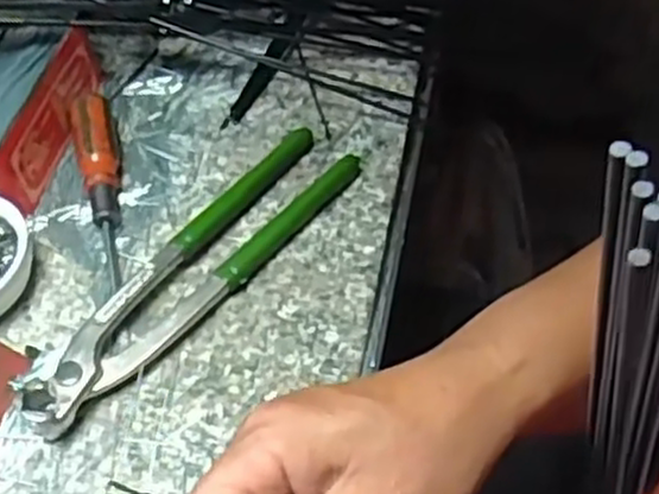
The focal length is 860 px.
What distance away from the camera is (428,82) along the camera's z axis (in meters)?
0.495

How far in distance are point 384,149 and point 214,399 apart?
0.547 feet

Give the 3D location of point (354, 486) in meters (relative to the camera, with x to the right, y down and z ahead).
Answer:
(0.008, 0.075, 0.268)

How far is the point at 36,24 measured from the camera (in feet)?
1.505

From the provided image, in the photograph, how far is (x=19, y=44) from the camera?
1.561 ft

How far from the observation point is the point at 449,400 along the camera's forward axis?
0.283 metres

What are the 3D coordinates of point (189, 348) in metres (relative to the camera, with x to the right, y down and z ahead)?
(-0.063, 0.046, 0.386)

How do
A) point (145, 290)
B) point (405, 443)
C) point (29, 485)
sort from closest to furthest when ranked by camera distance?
point (405, 443)
point (29, 485)
point (145, 290)

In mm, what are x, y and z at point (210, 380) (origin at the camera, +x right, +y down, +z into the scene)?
(-52, 59, 376)

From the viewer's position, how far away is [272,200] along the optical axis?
0.439 meters

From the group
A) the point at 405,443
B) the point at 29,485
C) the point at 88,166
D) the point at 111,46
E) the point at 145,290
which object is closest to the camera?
the point at 405,443

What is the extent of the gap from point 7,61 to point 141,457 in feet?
0.799

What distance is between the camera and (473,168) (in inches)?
37.61

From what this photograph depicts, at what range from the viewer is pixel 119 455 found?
356 millimetres

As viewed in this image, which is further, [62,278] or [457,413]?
[62,278]

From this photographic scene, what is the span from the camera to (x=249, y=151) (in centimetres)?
46.2

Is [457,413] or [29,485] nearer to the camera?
[457,413]

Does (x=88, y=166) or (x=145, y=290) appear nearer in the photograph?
(x=145, y=290)

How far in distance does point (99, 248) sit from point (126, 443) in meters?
0.107

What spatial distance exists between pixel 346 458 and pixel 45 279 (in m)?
0.213

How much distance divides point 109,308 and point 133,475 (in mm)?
77

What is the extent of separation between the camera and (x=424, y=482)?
0.271m

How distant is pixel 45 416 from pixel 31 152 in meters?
0.149
